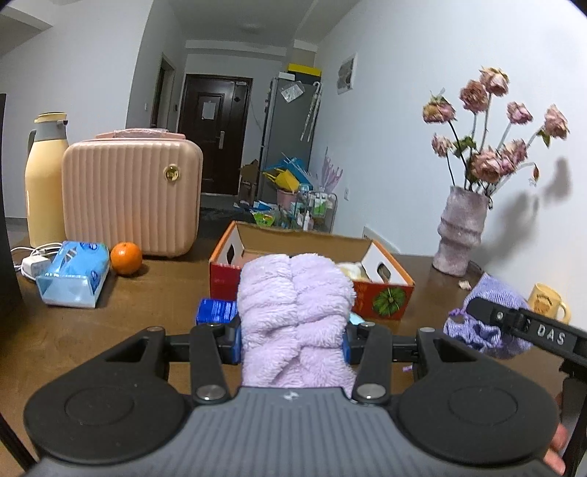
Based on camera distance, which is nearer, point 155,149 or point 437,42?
point 155,149

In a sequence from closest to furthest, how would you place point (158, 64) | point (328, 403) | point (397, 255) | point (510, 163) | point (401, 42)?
1. point (328, 403)
2. point (510, 163)
3. point (397, 255)
4. point (401, 42)
5. point (158, 64)

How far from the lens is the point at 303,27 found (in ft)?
8.33

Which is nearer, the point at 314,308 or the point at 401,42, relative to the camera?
the point at 314,308

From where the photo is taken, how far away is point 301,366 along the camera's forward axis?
106mm

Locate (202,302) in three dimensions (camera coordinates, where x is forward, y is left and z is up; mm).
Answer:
(358, 123, -79)

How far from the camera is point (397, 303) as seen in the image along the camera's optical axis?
1.367ft

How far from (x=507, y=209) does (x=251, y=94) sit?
437.5 centimetres

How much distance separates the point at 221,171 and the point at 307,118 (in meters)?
2.15

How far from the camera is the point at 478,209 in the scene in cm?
58.3

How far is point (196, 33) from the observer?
3032 mm

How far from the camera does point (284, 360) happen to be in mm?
105

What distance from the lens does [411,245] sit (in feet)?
3.95

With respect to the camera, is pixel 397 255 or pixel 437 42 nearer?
pixel 397 255

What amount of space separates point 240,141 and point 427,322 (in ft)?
14.77

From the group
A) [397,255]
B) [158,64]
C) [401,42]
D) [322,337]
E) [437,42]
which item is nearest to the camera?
[322,337]

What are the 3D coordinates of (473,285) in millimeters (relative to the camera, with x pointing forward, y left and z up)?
(608, -480, -107)

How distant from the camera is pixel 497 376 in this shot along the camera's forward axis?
0.06 m

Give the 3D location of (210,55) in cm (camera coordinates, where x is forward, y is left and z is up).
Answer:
(360.8, 134.9, 314.7)

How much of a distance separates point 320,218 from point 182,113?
335.7 cm

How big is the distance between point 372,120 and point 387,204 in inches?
24.04

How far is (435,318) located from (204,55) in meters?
4.84

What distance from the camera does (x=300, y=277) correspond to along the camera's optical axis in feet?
0.43
